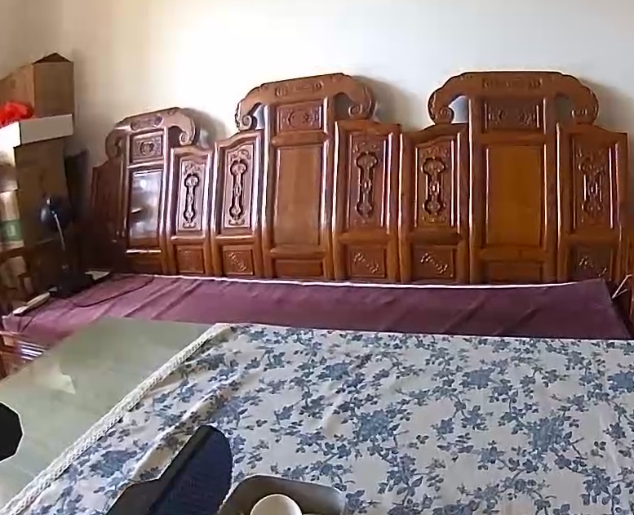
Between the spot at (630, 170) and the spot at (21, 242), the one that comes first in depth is the spot at (630, 170).
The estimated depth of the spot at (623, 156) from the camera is 4.2 ft.
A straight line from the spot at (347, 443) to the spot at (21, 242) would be 6.0 ft long.
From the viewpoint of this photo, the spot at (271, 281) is 5.5 ft away.
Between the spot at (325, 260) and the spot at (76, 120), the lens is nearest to the spot at (325, 260).
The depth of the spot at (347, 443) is 2.0 ft.
